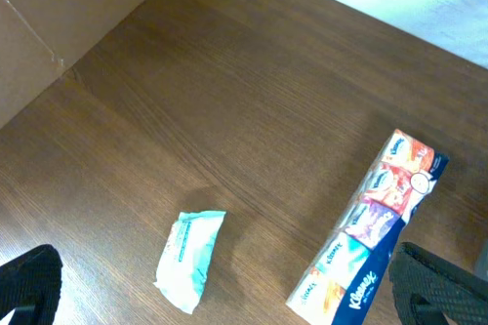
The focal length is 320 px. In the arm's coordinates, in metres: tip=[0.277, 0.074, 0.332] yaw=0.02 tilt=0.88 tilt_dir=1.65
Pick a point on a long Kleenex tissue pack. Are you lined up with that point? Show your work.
Long Kleenex tissue pack: at (331, 297)
Going straight down, the gripper lands at: (253, 286)
Offset right in the image ≈ 0.087 m
Offset up in the image ≈ -0.012 m
Image right, in the arm's axes = (cos(yaw), sin(yaw)) = (cos(0.02), sin(0.02)) = (1.000, 0.020)
Image up, in the arm's axes = (-sin(yaw), cos(yaw)) = (-0.020, 1.000)
Move = offset right × image right + offset up × image up = 0.087 × (1.000, 0.020) + (-0.012) × (-0.020, 1.000) = (0.087, -0.010) m
Target = tip + move = (0.277, 0.074) + (0.087, -0.010) = (0.364, 0.064) m
Length of the move = √(0.087² + (-0.010)²) = 0.088 m
Lined up (within 0.02 m)? 0.088 ≥ 0.02, so no
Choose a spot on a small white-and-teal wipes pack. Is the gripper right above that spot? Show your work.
Small white-and-teal wipes pack: at (185, 257)
Going straight down, the gripper lands at: (253, 286)
Offset right in the image ≈ -0.081 m
Offset up in the image ≈ 0.032 m
Image right, in the arm's axes = (cos(yaw), sin(yaw)) = (cos(0.02), sin(0.02)) = (1.000, 0.020)
Image up, in the arm's axes = (-sin(yaw), cos(yaw)) = (-0.020, 1.000)
Move = offset right × image right + offset up × image up = -0.081 × (1.000, 0.020) + 0.032 × (-0.020, 1.000) = (-0.082, 0.030) m
Target = tip + move = (0.277, 0.074) + (-0.082, 0.030) = (0.195, 0.104) m
Length of the move = √((-0.082)² + 0.030²) = 0.087 m
Lined up (within 0.02 m)? 0.087 ≥ 0.02, so no
